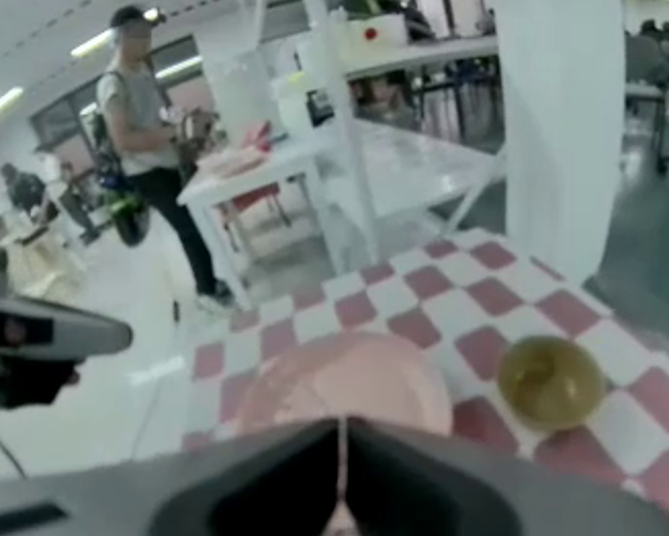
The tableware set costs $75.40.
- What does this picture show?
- A gripper's view of a pink plate and a yellowish-brown bowl on a checkered surface, with a person standing by a white table in a bright workspace.
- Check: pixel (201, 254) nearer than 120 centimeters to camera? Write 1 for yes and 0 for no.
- 0
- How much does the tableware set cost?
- $75.40
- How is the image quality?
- The image is brightly lit but blurry and low in detail.
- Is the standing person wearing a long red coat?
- No, a light short-sleeved top.
